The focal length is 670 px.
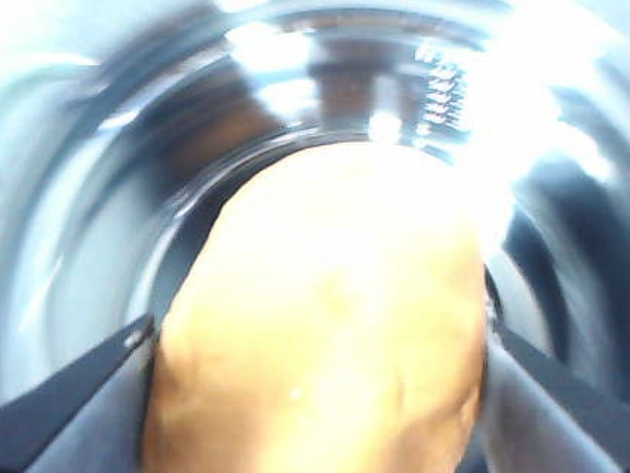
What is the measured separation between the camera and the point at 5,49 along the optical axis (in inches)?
15.66

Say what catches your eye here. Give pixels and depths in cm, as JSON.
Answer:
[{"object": "potato", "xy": [325, 355], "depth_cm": 9.5}]

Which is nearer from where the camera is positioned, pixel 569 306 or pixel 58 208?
pixel 58 208

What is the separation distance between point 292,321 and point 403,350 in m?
0.017

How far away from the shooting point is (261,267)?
0.347ft

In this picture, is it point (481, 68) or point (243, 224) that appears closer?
point (243, 224)

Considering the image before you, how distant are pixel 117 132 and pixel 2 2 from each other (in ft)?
0.776

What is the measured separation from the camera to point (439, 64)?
248 mm

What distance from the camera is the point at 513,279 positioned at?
289 millimetres

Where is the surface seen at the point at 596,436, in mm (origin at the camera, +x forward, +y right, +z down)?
(88, 36, 26)

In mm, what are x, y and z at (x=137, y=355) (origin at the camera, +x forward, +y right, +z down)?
(111, -29, 19)

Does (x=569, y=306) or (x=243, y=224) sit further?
(x=569, y=306)

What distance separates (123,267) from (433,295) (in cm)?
16.9

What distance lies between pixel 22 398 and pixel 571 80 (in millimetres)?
196

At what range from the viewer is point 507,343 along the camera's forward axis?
118 mm

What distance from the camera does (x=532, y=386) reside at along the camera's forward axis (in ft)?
0.334

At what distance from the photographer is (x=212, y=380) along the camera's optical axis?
99mm

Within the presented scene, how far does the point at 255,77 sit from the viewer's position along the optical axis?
0.258 metres
